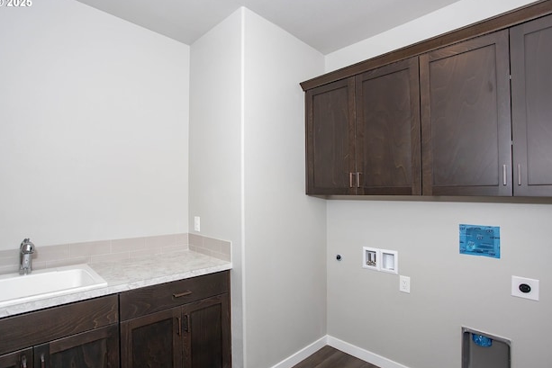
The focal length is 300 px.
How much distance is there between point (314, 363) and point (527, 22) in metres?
2.65

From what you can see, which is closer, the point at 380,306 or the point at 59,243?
the point at 59,243

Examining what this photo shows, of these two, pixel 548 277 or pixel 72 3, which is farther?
pixel 72 3

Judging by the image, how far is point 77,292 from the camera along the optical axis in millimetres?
1488

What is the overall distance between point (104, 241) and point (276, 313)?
138 centimetres

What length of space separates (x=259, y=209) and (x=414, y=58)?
1.43m

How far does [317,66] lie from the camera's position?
2.74 m

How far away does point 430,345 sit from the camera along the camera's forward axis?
208 centimetres

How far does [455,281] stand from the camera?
1.98 metres

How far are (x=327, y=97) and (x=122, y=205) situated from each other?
1788 millimetres

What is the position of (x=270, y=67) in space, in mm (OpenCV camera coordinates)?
(-41, -897, 2290)

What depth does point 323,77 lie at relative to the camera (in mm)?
2345

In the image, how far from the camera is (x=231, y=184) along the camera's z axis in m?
2.15

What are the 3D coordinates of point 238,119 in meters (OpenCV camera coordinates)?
(-0.27, -0.46, 2.12)

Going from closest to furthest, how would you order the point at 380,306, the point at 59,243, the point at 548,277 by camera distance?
1. the point at 548,277
2. the point at 59,243
3. the point at 380,306

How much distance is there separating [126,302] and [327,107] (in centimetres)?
192

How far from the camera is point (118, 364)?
1623 mm

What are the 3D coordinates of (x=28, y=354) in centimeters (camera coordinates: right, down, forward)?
(-114, 79, 137)

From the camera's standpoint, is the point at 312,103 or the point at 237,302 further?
the point at 312,103

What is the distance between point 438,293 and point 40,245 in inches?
106

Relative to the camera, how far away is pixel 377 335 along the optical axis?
2370mm

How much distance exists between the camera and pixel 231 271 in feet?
7.01

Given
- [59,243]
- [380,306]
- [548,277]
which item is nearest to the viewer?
[548,277]
